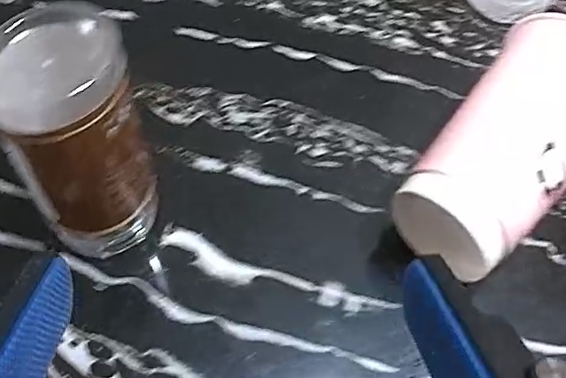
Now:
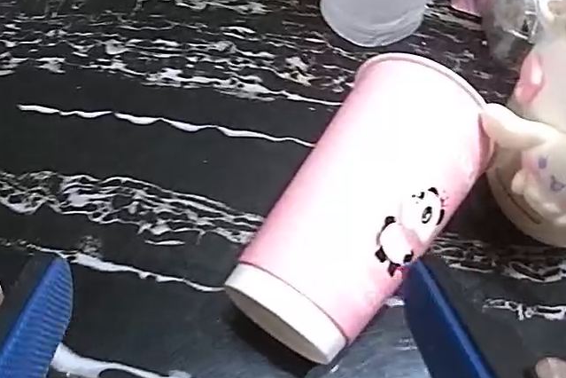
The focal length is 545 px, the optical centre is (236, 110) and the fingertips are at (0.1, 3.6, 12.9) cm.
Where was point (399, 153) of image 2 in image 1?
[553, 93]
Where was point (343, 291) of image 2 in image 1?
[509, 204]
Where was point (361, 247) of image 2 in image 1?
[525, 166]
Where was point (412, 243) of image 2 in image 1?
[563, 173]
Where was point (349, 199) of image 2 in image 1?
[510, 126]
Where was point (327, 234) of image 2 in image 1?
[498, 151]
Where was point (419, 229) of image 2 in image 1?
out of view
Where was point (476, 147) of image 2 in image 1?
out of view
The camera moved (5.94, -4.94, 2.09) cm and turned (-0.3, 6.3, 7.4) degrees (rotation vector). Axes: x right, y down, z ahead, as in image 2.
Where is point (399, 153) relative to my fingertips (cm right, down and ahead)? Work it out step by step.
Same point in image 1: (553, 93)
Lens distortion: too large to triangulate
Estimated depth ≈ 23.8 cm
Right of the camera ≈ 7.4 cm
Down from the camera ≈ 1.9 cm
Offset = (right, down, depth) - fingertips = (7.4, 1.9, 23.8) - (0.1, 3.6, 12.9) = (7.3, -1.7, 10.9) cm
Between the fingers? no
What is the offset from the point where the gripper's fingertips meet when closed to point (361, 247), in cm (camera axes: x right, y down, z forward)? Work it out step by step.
Same point in image 1: (525, 166)
Lens distortion: large, but it mostly cancels out here
Corrected for the turn = (525, 166) rotated by (0.3, -6.3, -7.4) degrees = (457, 128)
Disparity in y = 128 - 247 = -119 px
Pixels from centre = 128 - 110 = 18 px
Depth = (focal length · move down - pixels from centre · move ahead) / disparity = (545 · (-4.94) - 18 · 2.09) / (-119) = (-2692.3 - 37.62) / (-119) = -2729.92 / (-119) = 22.9 cm
Right of the camera ≈ 5.5 cm
Down from the camera ≈ 6.0 cm
Offset = (right, down, depth) - fingertips = (5.5, 6.0, 22.9) - (0.1, 3.6, 12.9) = (5.4, 2.4, 10.0) cm
Between the fingers? no
